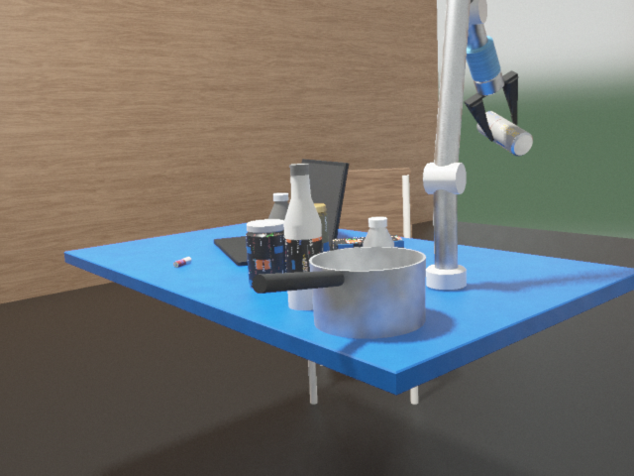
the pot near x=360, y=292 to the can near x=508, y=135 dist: 63.6 centimeters
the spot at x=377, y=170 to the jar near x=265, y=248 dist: 150.6 centimeters
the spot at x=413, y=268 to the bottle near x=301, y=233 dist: 20.3 centimeters
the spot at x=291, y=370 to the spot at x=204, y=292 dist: 161.8 centimeters
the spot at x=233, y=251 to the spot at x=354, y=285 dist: 67.3 centimeters
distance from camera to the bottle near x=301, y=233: 96.3 centimeters
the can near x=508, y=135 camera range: 128.0 centimeters
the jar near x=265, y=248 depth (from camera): 111.1 centimeters
